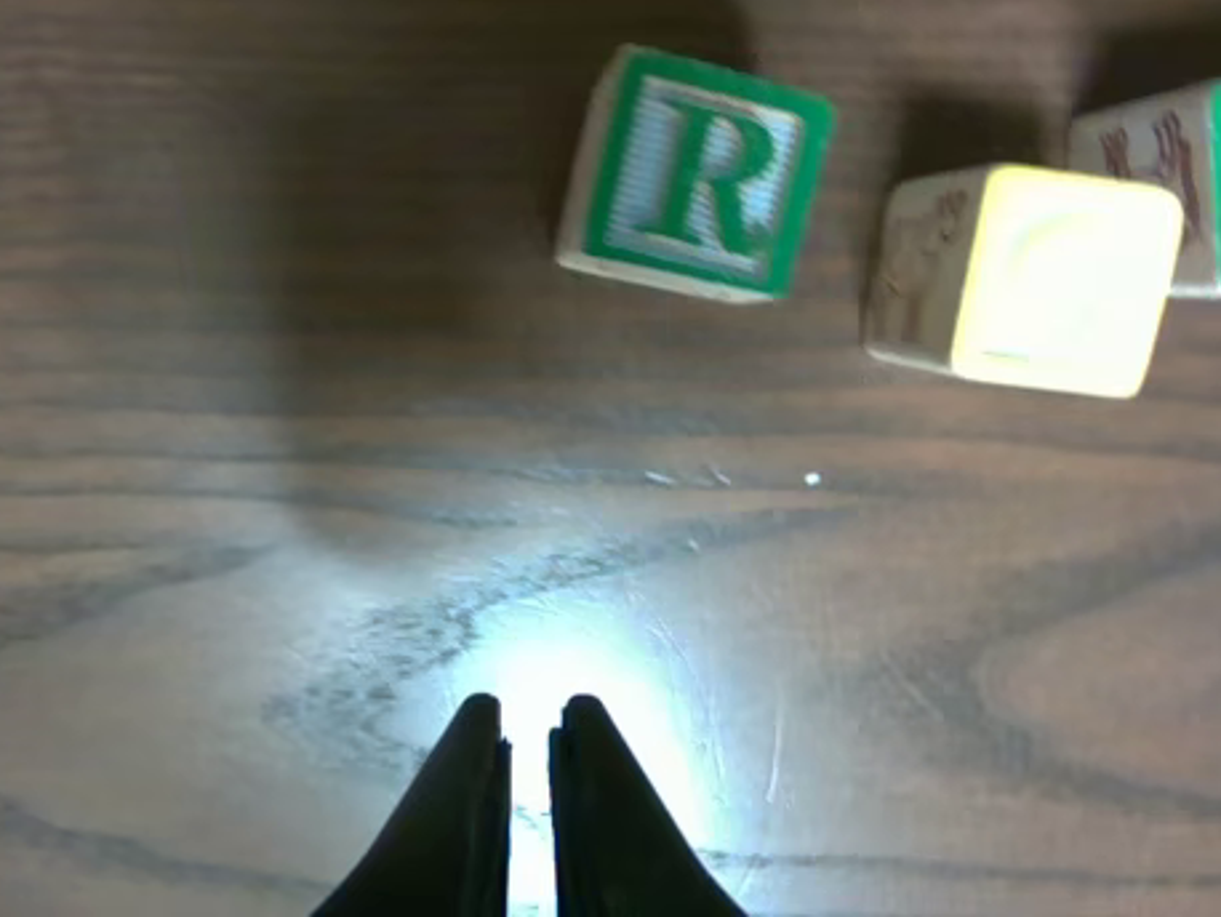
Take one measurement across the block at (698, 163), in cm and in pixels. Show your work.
Actual size: about 2.9 cm
Edge pixels: (667, 288), (722, 71)
Apparent size = sqrt((722 - 667)^2 + (288 - 71)^2) = 224 px
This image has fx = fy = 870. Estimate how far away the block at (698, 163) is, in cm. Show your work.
Distance = focal length * actual size / apparent size = 870 * 2.9 / 224 = 11.3 cm
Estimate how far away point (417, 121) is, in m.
0.141
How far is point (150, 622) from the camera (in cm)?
15.4
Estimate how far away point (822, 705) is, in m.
0.166
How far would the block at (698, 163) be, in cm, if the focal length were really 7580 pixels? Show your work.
Distance = focal length * actual size / apparent size = 7580 * 2.9 / 224 = 98.1 cm
